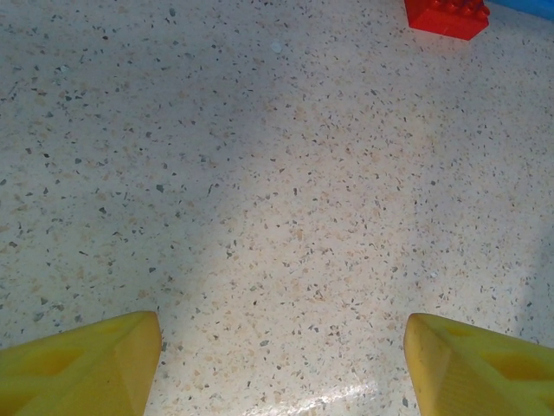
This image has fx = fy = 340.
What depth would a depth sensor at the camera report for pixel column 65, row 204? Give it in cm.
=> 15.1 centimeters
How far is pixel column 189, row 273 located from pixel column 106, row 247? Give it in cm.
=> 3.9 centimeters
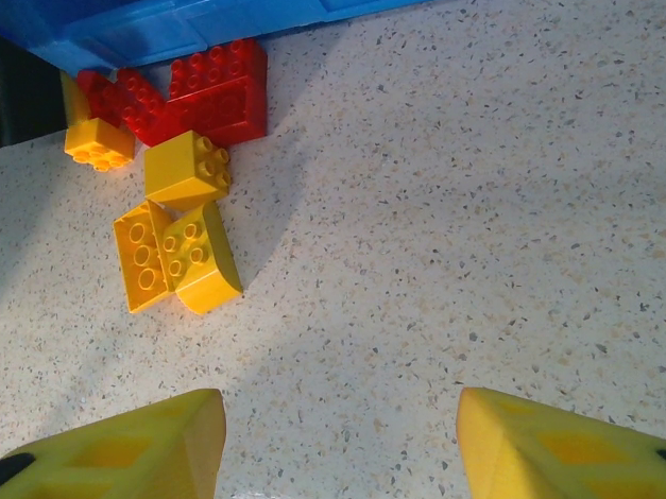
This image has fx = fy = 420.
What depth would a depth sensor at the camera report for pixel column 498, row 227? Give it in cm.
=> 19.4 centimeters
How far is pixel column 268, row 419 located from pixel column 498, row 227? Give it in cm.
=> 15.2 centimeters
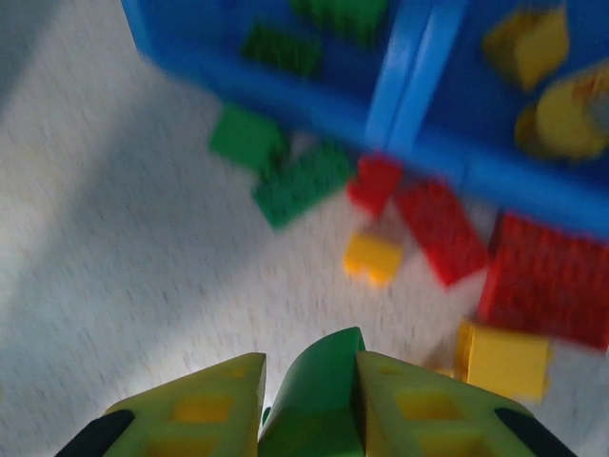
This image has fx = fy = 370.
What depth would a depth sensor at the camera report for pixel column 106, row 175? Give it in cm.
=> 27.4 centimeters
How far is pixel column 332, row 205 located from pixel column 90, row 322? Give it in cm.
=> 19.6 centimeters
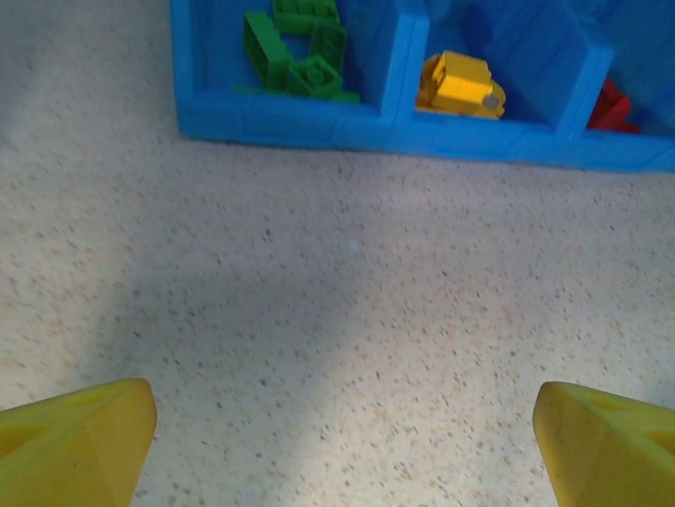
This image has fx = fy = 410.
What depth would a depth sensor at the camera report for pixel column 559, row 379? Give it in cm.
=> 29.2 centimeters
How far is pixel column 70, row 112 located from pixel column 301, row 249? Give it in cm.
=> 20.6 centimeters
